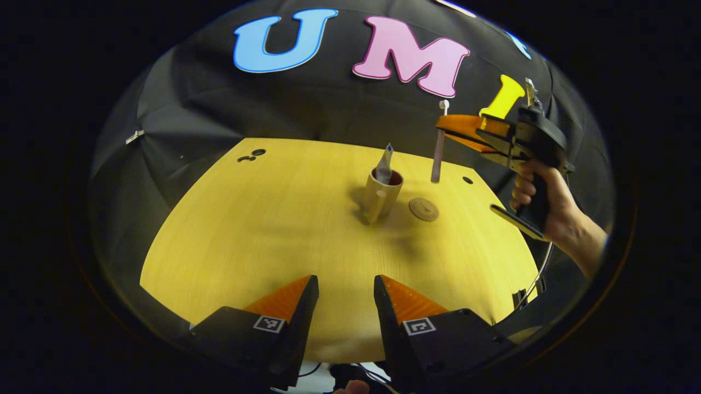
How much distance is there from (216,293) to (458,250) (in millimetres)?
526

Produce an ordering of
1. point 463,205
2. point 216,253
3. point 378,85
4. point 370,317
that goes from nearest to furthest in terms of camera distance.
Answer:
point 370,317
point 216,253
point 378,85
point 463,205

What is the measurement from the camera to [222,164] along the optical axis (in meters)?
0.47

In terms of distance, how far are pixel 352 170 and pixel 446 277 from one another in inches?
16.77

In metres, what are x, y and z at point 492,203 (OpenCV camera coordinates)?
(0.584, 0.010, 0.542)

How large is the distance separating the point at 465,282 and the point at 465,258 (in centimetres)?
7.4

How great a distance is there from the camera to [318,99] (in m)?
0.49

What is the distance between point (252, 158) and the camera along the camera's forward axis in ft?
1.67

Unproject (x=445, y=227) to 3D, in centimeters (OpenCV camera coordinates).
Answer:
(25.5, 7.9, 41.0)

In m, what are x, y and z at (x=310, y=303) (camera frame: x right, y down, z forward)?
(-0.028, 0.084, 0.105)

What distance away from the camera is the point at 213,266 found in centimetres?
23.4

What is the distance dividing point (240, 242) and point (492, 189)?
116.6 centimetres

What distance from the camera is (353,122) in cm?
56.9

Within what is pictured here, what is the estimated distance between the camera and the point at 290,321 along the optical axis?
7.2cm

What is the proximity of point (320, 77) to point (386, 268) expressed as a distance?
2.024ft

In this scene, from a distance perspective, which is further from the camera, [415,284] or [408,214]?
[408,214]

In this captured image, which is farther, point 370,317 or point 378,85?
point 378,85

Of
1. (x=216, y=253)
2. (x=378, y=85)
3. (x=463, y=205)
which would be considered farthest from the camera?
(x=463, y=205)

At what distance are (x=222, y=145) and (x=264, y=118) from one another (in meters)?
0.24

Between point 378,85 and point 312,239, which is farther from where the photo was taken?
point 378,85

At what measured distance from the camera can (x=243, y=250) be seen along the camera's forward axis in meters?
0.28

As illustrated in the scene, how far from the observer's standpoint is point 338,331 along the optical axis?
7.88 inches

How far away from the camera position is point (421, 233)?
1.265 feet
